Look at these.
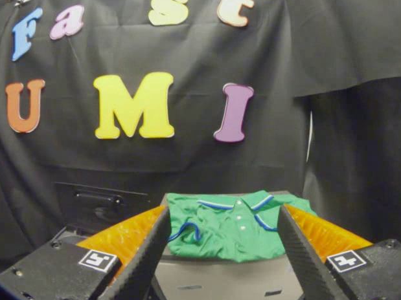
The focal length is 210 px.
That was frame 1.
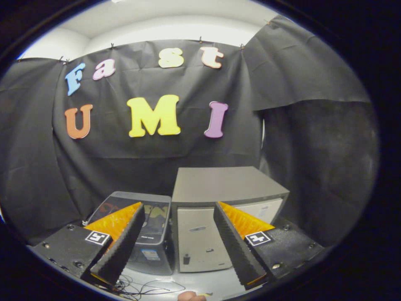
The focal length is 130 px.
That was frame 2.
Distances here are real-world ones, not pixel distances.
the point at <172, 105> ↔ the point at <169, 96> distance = 5.3 centimeters
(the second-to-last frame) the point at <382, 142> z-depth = 43.5 centimeters
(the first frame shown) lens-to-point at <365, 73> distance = 40.0 centimeters
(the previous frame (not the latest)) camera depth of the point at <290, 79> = 80.6 centimeters
